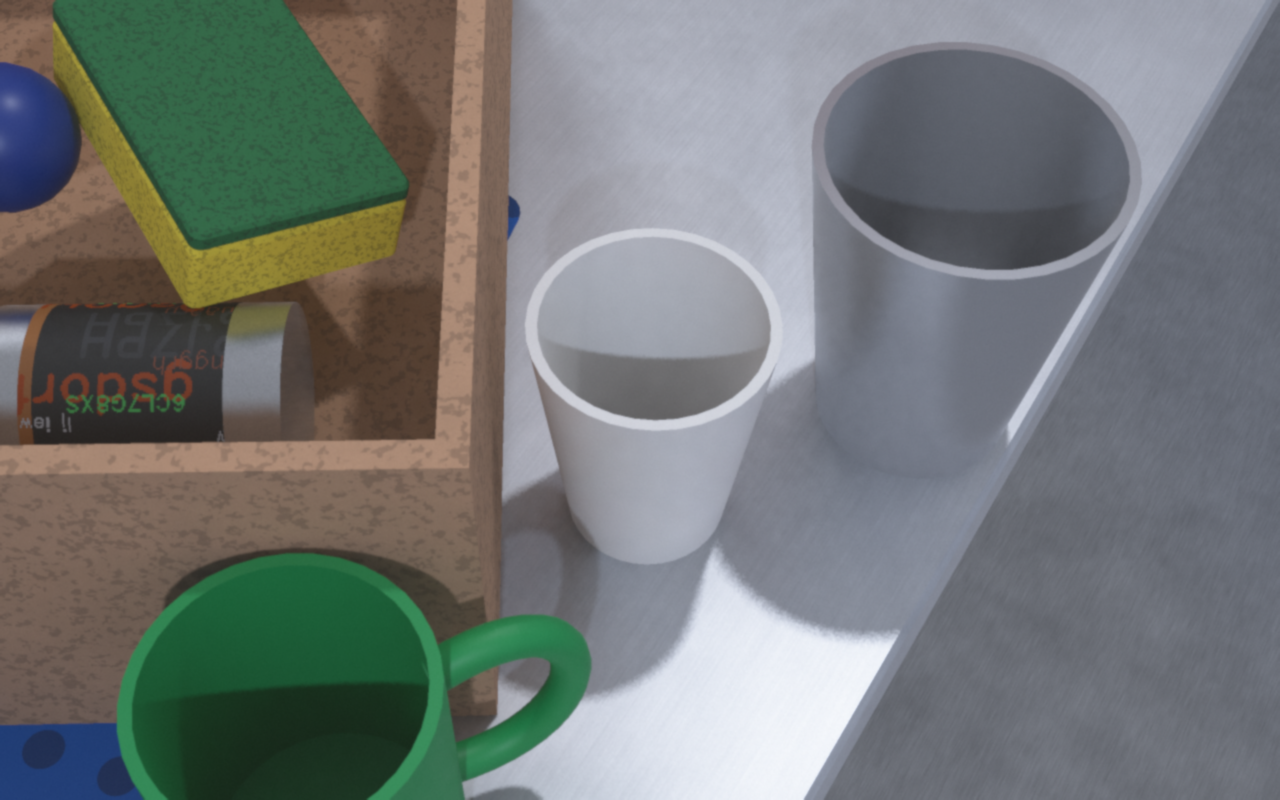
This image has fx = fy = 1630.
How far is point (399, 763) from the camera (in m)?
0.423
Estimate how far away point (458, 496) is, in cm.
34.7
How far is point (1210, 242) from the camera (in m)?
1.676
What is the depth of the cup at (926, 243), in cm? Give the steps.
True size ≈ 12.2 cm
Edges: (821, 419), (1038, 58)
Size in pixels = sqrt((1038 - 821)^2 + (419 - 58)^2) = 421 px
Distance = focal length * true size / size in pixels = 1630 * 12.2 / 421 = 47.2 cm
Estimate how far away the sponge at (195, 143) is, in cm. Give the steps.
True size ≈ 7.0 cm
Edges: (118, 189), (328, 66)
Size in pixels = sqrt((328 - 118)^2 + (189 - 66)^2) = 243 px
Distance = focal length * true size / size in pixels = 1630 * 7.0 / 243 = 47.0 cm
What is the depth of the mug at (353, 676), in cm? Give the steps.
True size ≈ 10.7 cm
Edges: (123, 676), (589, 676)
Size in pixels = 589 - 123 = 466 px
Distance = focal length * true size / size in pixels = 1630 * 10.7 / 466 = 37.4 cm
